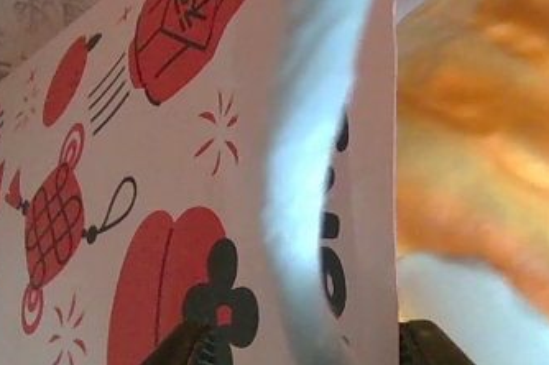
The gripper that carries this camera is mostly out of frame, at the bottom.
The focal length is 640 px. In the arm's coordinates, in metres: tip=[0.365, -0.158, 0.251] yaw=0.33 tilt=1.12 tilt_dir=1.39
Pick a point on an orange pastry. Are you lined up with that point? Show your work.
Orange pastry: at (502, 87)
Where the gripper would land if it went straight down: (304, 349)
Offset right in the image ≈ 0.046 m
Offset up in the image ≈ 0.055 m
Image right, in the arm's axes = (cos(yaw), sin(yaw)) = (cos(0.33), sin(0.33)) = (0.946, 0.324)
Image up, in the arm's axes = (-sin(yaw), cos(yaw)) = (-0.324, 0.946)
Move = offset right × image right + offset up × image up = 0.046 × (0.946, 0.324) + 0.055 × (-0.324, 0.946) = (0.026, 0.067) m
Goal = tip + move = (0.365, -0.158) + (0.026, 0.067) = (0.391, -0.091) m
Length of the move = √(0.026² + 0.067²) = 0.072 m
Lined up (within 0.02 m)? 0.072 ≥ 0.02, so no
